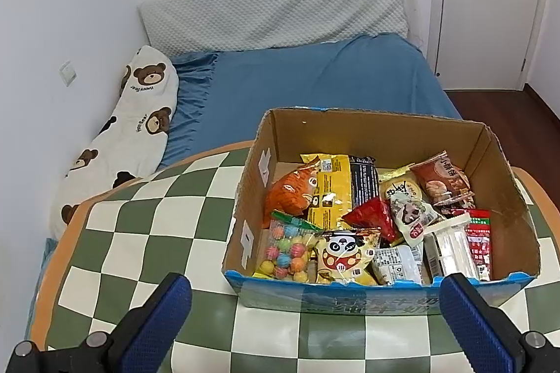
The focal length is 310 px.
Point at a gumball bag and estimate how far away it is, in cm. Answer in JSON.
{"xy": [287, 254], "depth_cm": 34.8}
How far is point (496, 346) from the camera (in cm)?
6.6
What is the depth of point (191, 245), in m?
0.386
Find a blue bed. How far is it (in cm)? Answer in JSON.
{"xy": [312, 78], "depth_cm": 133.0}
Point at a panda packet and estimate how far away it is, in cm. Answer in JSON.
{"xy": [344, 258], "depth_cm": 34.1}
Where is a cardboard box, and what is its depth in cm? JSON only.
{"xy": [500, 167], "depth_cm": 41.0}
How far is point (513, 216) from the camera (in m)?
0.358
